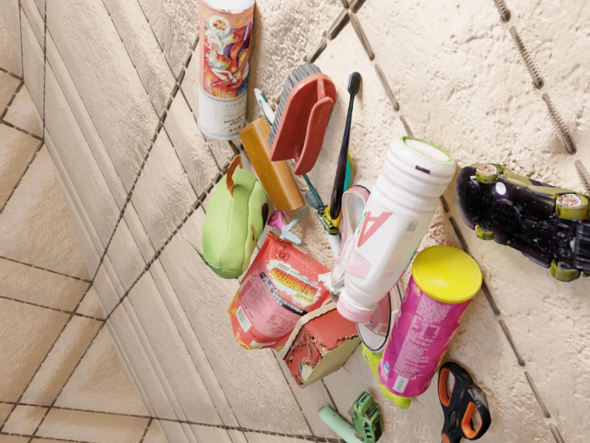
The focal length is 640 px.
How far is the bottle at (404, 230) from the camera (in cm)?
64.6
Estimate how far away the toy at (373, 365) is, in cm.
87.7
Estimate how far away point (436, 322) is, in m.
0.684
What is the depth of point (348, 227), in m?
0.736
